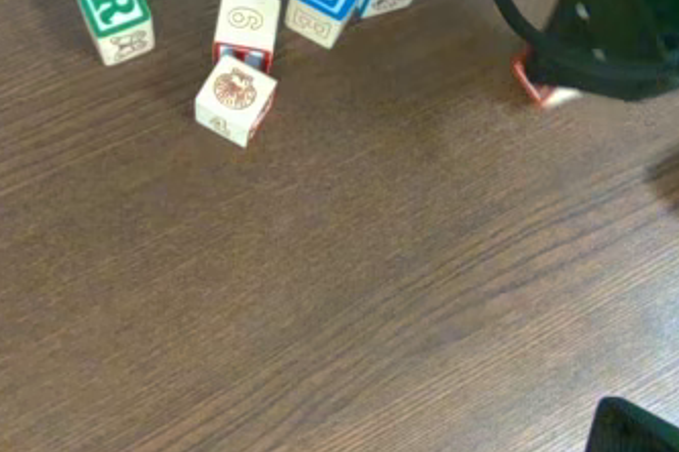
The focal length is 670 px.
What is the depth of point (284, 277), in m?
0.334
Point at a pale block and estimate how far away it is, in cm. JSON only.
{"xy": [235, 98], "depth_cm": 32.2}
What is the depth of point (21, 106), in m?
0.344
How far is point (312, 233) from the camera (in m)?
0.341
